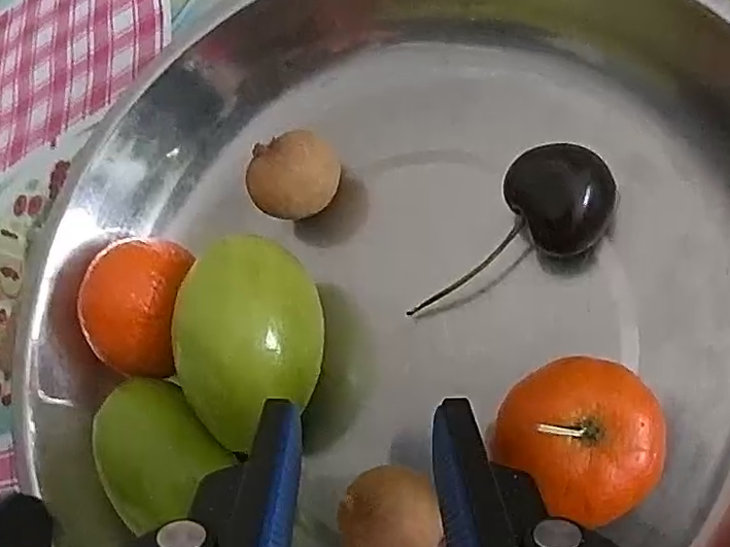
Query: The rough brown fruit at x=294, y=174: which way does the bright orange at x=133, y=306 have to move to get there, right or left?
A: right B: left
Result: A
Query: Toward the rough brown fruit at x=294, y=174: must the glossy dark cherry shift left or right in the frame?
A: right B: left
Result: B
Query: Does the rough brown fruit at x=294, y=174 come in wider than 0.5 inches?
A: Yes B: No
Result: A
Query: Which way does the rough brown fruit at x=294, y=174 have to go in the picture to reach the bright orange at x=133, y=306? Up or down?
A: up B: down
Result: B
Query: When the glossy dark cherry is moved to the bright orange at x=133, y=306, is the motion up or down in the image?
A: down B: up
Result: A
